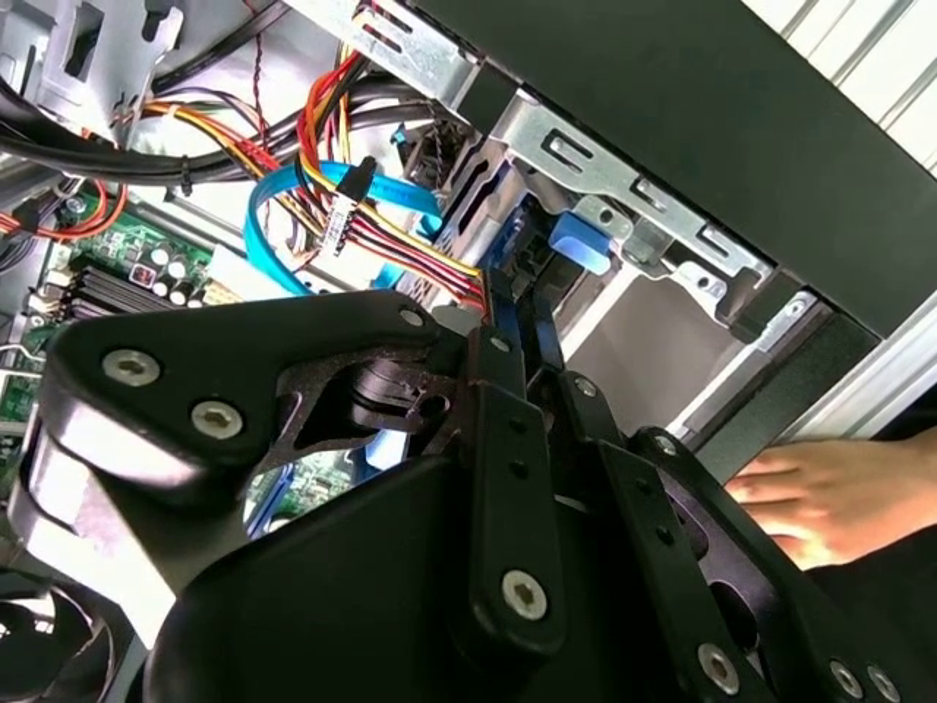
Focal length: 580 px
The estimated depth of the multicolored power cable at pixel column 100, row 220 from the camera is 27 cm.
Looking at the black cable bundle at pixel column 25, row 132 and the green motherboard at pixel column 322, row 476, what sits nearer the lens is the black cable bundle.
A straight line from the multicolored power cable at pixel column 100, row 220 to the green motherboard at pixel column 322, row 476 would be 20 cm long.
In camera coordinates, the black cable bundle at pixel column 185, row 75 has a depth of 27 cm.
